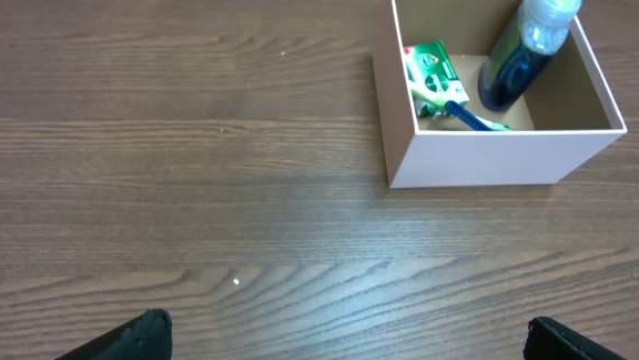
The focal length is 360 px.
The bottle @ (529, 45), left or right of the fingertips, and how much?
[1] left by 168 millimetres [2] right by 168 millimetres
[2] right by 168 millimetres
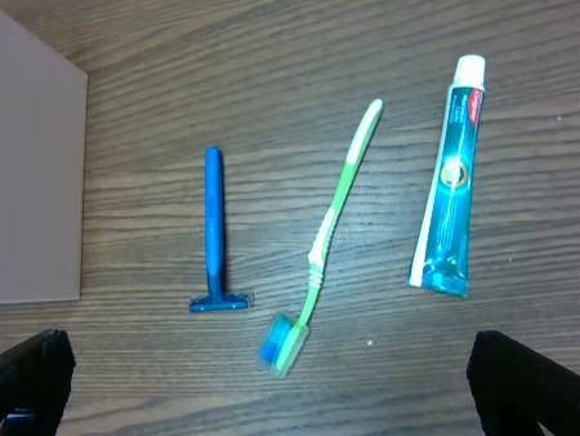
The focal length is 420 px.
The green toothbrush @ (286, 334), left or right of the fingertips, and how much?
right by 13 millimetres
